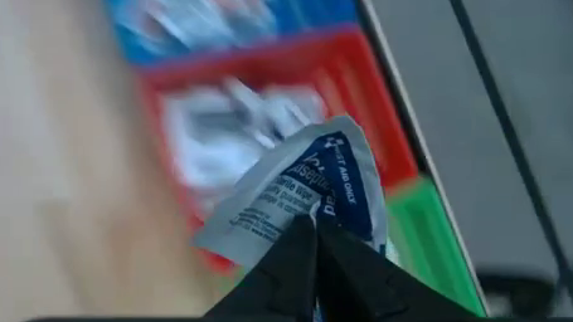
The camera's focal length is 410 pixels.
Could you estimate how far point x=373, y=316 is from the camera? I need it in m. 0.060 meters
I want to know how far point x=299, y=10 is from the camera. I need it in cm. 30.6 centimeters
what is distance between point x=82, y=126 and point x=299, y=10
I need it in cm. 17.3 centimeters
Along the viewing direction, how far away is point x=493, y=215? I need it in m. 1.619 meters
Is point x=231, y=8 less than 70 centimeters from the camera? yes
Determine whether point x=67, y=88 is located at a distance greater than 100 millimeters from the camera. yes
